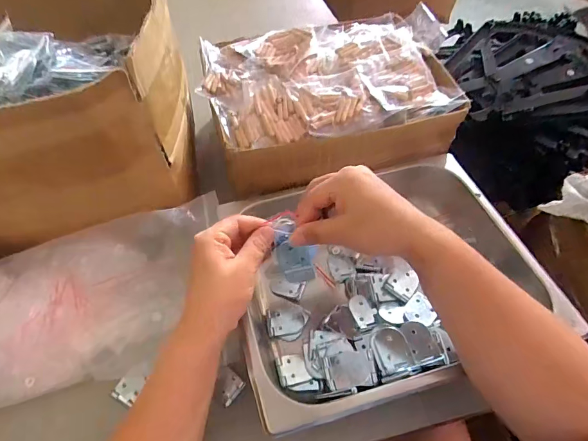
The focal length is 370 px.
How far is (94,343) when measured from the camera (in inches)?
15.02

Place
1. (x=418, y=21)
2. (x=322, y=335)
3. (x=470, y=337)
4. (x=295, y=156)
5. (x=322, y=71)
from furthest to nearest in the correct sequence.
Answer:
(x=418, y=21), (x=322, y=71), (x=295, y=156), (x=322, y=335), (x=470, y=337)

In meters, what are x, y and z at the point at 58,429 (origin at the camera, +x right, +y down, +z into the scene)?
(-0.246, 0.218, 0.361)

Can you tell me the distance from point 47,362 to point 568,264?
64.7 centimetres

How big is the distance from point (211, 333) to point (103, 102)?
218 mm

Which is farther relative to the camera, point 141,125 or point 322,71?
point 322,71

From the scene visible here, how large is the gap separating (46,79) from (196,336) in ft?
0.885

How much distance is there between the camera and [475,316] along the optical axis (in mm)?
303

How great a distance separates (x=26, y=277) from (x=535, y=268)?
0.550 metres

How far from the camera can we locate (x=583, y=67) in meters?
0.638

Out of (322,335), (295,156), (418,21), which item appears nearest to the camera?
(322,335)

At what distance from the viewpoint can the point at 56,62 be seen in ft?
1.141

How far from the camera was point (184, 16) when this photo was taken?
1.014 metres

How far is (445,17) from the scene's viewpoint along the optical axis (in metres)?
1.602

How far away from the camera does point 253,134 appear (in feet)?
1.449

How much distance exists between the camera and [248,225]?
1.138 ft

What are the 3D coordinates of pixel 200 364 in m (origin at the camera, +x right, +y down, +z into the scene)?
(-0.080, 0.124, 0.304)

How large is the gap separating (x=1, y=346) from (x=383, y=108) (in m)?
0.501

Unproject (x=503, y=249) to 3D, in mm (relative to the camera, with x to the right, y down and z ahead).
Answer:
(237, 34, 427)

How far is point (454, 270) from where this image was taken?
0.298 meters

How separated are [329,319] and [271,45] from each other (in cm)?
35.9

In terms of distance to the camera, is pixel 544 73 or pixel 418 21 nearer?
pixel 418 21

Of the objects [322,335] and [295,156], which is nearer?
[322,335]
